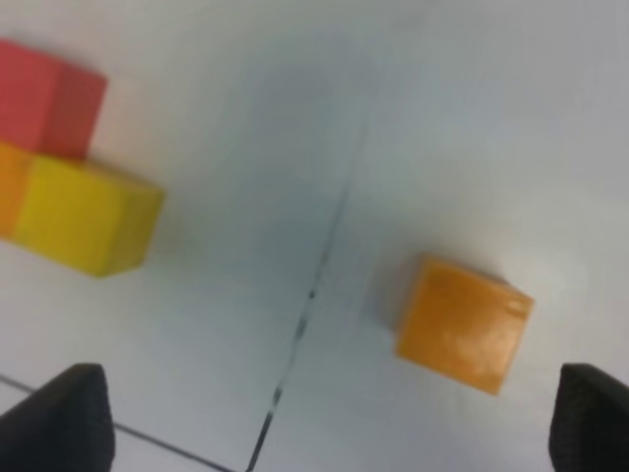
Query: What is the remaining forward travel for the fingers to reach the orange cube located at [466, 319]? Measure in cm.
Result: Around 10.3 centimeters.
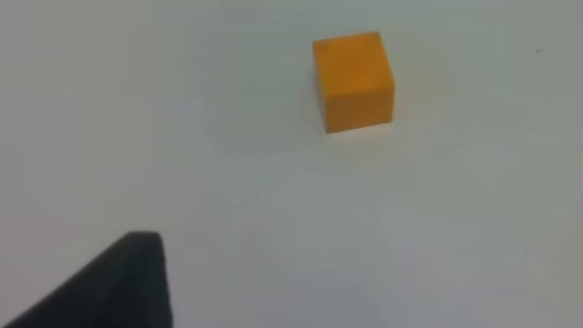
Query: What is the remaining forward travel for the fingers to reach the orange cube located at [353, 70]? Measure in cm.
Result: Around 25.7 centimeters.
